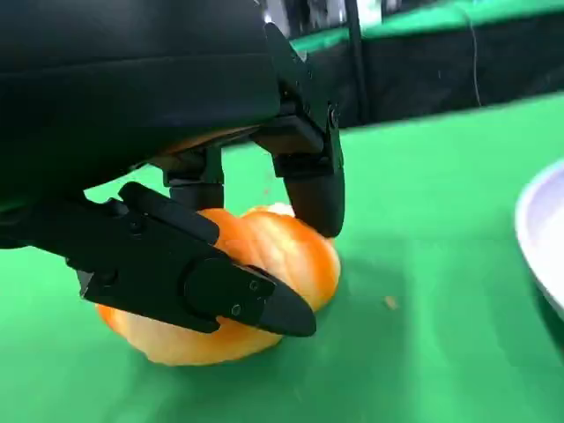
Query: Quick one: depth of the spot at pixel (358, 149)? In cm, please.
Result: Approximately 36.7 cm
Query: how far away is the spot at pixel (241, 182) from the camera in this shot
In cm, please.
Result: Approximately 36.9 cm
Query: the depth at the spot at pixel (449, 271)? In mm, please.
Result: Approximately 160 mm
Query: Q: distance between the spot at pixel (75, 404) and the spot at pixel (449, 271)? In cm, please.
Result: Approximately 17.6 cm
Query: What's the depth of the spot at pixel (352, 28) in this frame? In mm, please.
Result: Approximately 730 mm
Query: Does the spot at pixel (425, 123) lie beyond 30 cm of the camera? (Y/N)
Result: Y
